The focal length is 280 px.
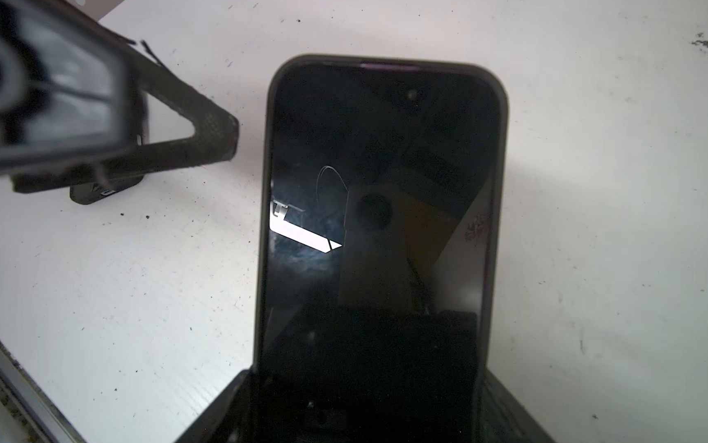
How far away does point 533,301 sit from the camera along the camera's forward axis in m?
0.200

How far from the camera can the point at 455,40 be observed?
0.325 meters

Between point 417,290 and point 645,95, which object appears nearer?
point 417,290

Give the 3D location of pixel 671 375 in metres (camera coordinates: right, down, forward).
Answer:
(0.207, 0.094, 0.171)

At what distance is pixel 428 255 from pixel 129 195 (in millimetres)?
337

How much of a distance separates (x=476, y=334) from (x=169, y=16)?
1.883ft

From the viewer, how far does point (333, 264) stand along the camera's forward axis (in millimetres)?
87

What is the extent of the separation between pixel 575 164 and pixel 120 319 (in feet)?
1.370

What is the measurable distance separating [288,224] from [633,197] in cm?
28.5

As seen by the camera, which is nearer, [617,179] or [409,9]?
[617,179]

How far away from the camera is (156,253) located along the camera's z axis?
265 mm

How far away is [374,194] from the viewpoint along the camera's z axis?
8.5cm

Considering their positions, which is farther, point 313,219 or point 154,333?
point 154,333

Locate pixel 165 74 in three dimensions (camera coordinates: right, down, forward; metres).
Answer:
(-0.064, -0.047, 0.098)

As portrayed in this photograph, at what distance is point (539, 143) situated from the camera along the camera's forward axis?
0.830ft

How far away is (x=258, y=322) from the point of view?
0.291ft

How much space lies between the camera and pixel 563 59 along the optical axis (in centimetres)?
29.0

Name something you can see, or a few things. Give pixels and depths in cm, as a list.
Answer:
- phone (381,152): 8.4 cm
